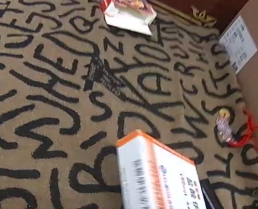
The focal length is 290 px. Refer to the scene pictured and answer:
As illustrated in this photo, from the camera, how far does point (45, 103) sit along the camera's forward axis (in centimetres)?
21.4

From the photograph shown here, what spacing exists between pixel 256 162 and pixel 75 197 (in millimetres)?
171

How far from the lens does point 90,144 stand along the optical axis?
20.4cm

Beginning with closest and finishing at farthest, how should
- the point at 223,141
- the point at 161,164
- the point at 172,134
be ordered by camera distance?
the point at 161,164 → the point at 172,134 → the point at 223,141

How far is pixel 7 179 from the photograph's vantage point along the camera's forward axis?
16.1 cm

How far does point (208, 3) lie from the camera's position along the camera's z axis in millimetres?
407

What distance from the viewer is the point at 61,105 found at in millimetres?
219

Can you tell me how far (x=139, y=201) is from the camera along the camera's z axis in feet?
0.442

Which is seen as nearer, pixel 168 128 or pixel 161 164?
pixel 161 164

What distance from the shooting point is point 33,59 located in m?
0.242

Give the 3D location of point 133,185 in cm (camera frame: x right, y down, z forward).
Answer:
(0.2, 4.1, 14.1)

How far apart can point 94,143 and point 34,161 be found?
4.8 centimetres

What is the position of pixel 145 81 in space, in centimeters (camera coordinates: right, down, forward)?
(1.5, -2.2, 27.4)

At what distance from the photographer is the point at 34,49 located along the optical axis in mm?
251

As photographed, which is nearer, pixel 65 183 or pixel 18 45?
pixel 65 183

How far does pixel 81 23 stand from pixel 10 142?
167 millimetres

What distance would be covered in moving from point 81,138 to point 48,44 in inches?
4.25
